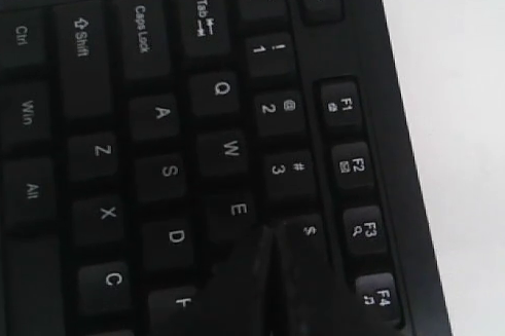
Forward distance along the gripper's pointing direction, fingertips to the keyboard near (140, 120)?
approximately 0.045 meters
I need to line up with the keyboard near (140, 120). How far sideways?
left by 0.039 meters
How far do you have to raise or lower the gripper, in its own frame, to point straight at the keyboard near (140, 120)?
up by 0.027 meters
